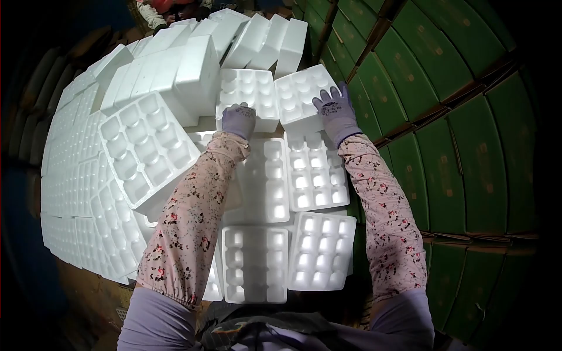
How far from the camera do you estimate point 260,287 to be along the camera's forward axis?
1.436 ft

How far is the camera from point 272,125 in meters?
0.520

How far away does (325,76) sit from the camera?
0.493 meters

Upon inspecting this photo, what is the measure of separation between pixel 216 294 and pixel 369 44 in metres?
0.792

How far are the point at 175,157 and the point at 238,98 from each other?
0.930 feet

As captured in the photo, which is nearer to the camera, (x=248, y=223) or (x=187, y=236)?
(x=187, y=236)

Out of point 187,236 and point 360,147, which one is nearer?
point 187,236

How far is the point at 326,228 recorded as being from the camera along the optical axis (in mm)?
545

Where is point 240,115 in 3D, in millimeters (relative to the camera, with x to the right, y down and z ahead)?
(-72, -127, 381)

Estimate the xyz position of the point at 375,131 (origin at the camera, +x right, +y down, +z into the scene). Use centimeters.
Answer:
(24.1, -9.8, 36.6)

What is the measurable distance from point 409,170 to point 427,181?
0.050 m

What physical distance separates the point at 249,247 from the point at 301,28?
0.752 m

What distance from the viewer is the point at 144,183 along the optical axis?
0.317 metres

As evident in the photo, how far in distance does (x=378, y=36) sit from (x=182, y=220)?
0.494 meters

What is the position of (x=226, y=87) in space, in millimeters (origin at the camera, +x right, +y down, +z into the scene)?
(-152, -282, 530)

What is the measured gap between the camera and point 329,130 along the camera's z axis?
0.363m

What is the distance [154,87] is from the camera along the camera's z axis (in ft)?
1.158

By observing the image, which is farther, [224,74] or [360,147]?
[224,74]

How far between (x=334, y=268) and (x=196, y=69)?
683mm

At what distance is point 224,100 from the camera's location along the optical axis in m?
0.518

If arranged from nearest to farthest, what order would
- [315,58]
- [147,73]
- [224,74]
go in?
[147,73] < [224,74] < [315,58]

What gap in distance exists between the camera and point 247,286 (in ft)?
1.433

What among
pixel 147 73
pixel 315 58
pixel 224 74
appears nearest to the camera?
pixel 147 73
